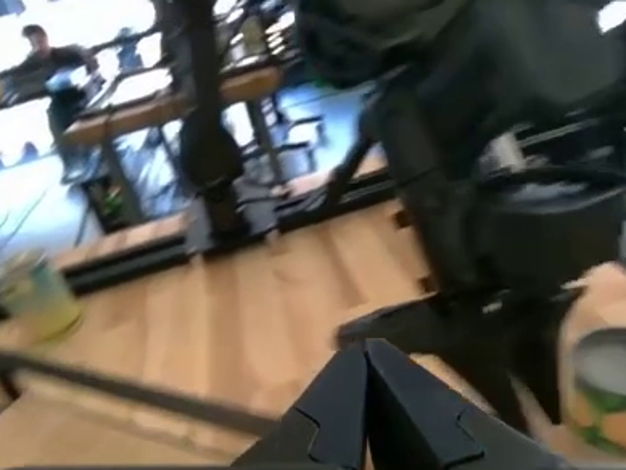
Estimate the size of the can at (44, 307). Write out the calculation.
Physical size ≈ 10.6 cm
Opposite edges: (7, 259), (64, 333)
Apparent size = √((64 − 7)² + (333 − 259)²) = 93 px
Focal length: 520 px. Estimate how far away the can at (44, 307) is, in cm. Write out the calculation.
Depth = focal length × physical size ÷ apparent size = 520 × 10.6 ÷ 93 = 59.3 cm
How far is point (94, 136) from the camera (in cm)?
177.7
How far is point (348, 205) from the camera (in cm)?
72.2
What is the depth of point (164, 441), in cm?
23.8
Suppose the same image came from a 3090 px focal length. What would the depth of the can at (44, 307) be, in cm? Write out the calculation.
Depth = focal length × physical size ÷ apparent size = 3090 × 10.6 ÷ 93 = 352.2 cm
